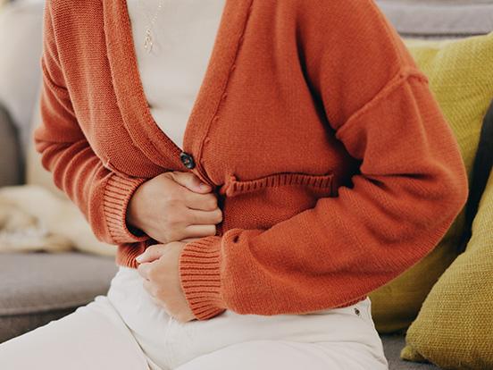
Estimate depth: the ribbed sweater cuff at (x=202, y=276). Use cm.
Around 128.7cm

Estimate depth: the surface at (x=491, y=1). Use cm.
Around 184.0cm

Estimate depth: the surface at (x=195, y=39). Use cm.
Around 132.9cm

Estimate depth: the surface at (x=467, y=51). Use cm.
Around 162.1cm

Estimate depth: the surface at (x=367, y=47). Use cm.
Around 121.3cm

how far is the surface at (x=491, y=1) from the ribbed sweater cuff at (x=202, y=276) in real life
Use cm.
Around 85.7cm

